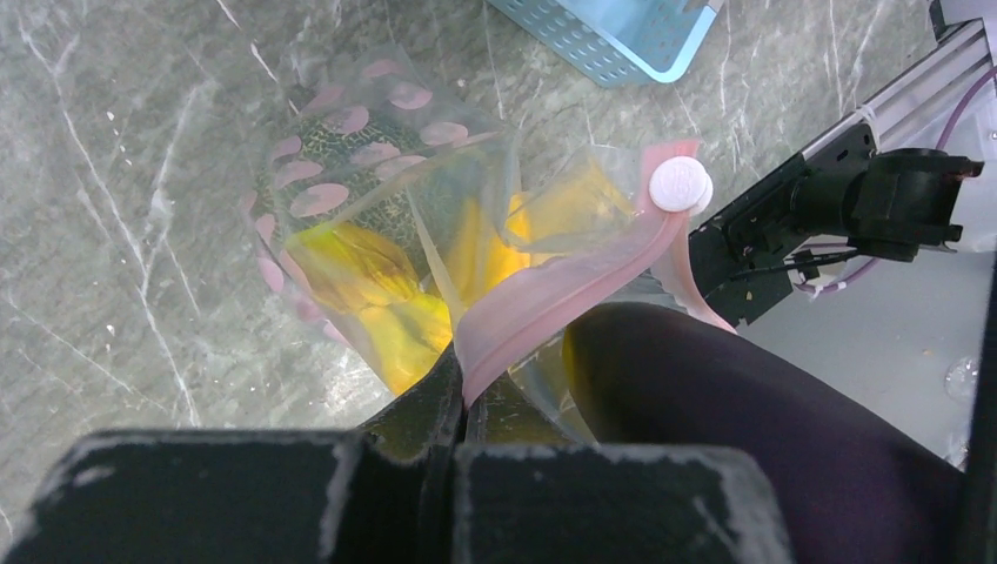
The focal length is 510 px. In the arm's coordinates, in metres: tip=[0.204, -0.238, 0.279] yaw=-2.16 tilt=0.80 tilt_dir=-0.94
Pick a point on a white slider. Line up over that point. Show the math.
White slider: pixel (680, 187)
Where the gripper would land: (374, 258)
Gap right in the image ~ 0.054 m
Gap up in the image ~ 0.047 m
Image right, in the arm's axes = (cos(yaw), sin(yaw)) = (cos(-2.16), sin(-2.16)) = (-0.556, -0.831)
Image up, in the arm's axes = (-sin(yaw), cos(yaw)) = (0.831, -0.556)
Move = gap right * image right + gap up * image up = 0.054 * (-0.556, -0.831) + 0.047 * (0.831, -0.556) = (0.009, -0.071) m
Target = tip + move = (0.204, -0.238) + (0.009, -0.071) = (0.213, -0.309) m
Length of the move = sqrt(0.009**2 + (-0.071)**2) = 0.072 m
Lined up to begin with (within 0.02 m)? 0.072 >= 0.02, so no
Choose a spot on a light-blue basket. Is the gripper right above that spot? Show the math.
Light-blue basket: pixel (590, 24)
Where the gripper would land: (374, 258)
Gap right in the image ~ 0.131 m
Gap up in the image ~ 0.161 m
Image right, in the arm's axes = (cos(yaw), sin(yaw)) = (cos(-2.16), sin(-2.16)) = (-0.556, -0.831)
Image up, in the arm's axes = (-sin(yaw), cos(yaw)) = (0.831, -0.556)
Move = gap right * image right + gap up * image up = 0.131 * (-0.556, -0.831) + 0.161 * (0.831, -0.556) = (0.061, -0.198) m
Target = tip + move = (0.204, -0.238) + (0.061, -0.198) = (0.265, -0.436) m
Length of the move = sqrt(0.061**2 + (-0.198)**2) = 0.207 m
Lined up (within 0.02 m)? 0.207 >= 0.02, so no
